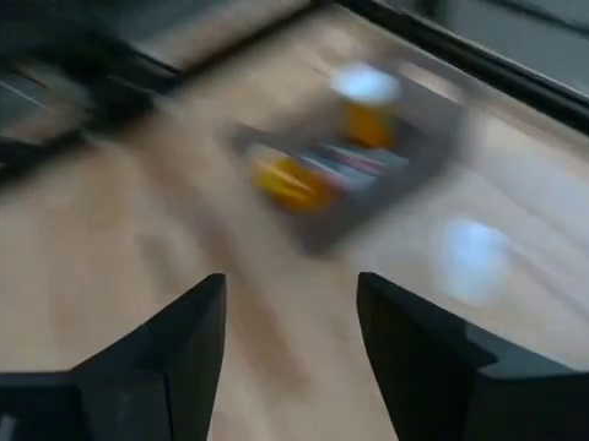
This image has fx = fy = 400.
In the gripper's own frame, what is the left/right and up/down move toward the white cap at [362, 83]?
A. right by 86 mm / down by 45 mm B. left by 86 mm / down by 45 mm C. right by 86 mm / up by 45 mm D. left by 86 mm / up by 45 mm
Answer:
C
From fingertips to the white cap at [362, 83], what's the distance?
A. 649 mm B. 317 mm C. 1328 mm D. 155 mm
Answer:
B
